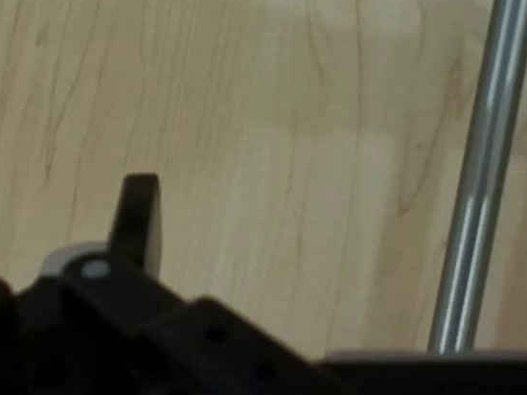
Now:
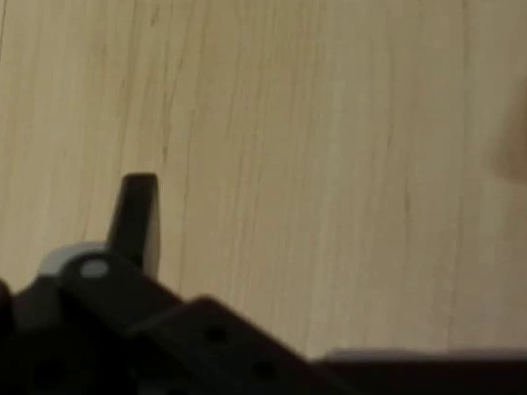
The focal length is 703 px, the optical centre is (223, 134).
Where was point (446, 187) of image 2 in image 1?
[334, 236]
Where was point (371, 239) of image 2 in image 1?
[264, 270]
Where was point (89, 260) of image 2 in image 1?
on the gripper
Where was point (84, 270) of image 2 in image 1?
on the gripper
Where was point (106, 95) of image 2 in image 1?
out of view
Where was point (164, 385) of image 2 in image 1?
on the gripper
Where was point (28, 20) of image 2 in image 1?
out of view
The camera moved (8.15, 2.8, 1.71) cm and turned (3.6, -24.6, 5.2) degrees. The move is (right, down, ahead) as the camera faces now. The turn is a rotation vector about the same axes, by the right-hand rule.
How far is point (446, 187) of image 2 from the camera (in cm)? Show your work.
Same point in image 1: (334, 236)
Lens distortion: small
Corrected for the turn = (334, 236) rotated by (-3.6, 24.6, -5.2) degrees = (707, 278)
Parallax in x = 707 − 446 = 261 px
Pixels from centre = 707 − 223 = 484 px
Depth = (focal length × move right − pixels from centre × move ahead) ÷ parallax = (703 × 8.15 − 484 × 1.71) ÷ 261 = (5729.45 − 827.64) ÷ 261 = 4901.81 ÷ 261 = 18.8 cm
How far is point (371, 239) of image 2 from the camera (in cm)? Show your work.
Same point in image 1: (264, 270)
Lens distortion: small
Corrected for the turn = (264, 270) rotated by (-3.6, 24.6, -5.2) degrees = (616, 319)
Parallax in x = 616 − 371 = 245 px
Pixels from centre = 616 − 223 = 393 px
Depth = (focal length × move right − pixels from centre × move ahead) ÷ parallax = (703 × 8.15 − 393 × 1.71) ÷ 245 = (5729.45 − 672.03) ÷ 245 = 5057.42 ÷ 245 = 20.6 cm
